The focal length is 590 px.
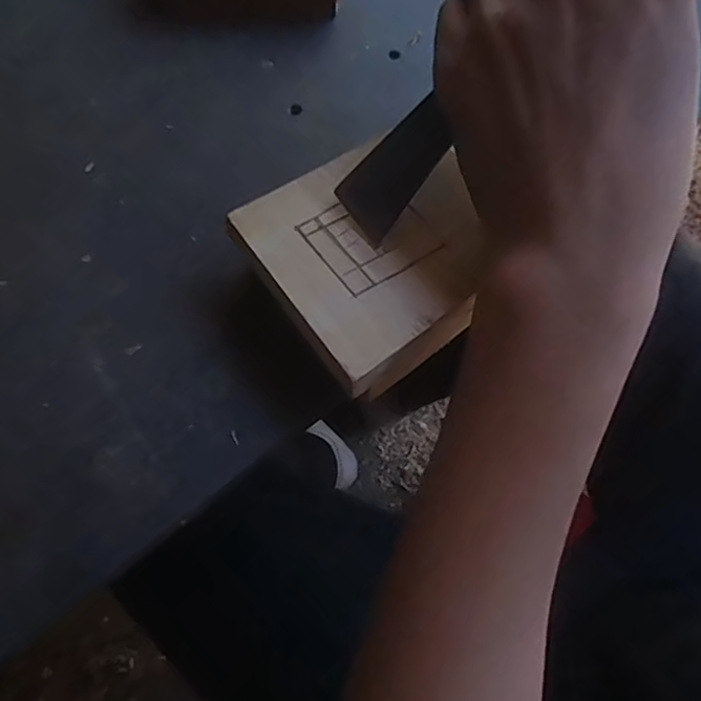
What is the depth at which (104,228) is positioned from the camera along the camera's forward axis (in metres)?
0.266

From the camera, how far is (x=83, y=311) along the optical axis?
0.247 metres

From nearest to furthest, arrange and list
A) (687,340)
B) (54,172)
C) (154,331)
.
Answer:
(154,331)
(54,172)
(687,340)

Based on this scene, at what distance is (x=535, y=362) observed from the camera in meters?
0.194

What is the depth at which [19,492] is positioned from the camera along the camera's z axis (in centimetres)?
21.2

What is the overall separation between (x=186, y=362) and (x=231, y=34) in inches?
7.78

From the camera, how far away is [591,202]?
0.585 feet

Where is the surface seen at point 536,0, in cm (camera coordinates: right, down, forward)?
(5.4, -10.2, 17.4)

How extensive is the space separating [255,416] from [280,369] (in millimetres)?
21

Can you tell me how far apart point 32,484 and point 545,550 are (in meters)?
0.190

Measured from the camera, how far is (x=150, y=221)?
0.881 ft

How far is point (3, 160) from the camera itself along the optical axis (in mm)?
278

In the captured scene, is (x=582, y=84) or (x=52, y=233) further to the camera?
(x=52, y=233)

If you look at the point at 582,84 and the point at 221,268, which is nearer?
the point at 582,84

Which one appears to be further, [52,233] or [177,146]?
[177,146]

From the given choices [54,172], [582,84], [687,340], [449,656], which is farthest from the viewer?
[687,340]

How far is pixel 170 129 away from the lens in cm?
29.3

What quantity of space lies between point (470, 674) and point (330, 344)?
0.136 meters

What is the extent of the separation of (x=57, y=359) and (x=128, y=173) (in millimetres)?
99

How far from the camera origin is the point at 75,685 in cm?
82.3

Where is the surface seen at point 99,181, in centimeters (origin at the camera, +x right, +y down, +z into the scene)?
(-12.0, -8.0, 27.7)

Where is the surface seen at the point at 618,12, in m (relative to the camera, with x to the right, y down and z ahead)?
(0.076, -0.096, 0.170)

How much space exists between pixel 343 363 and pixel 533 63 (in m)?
0.109
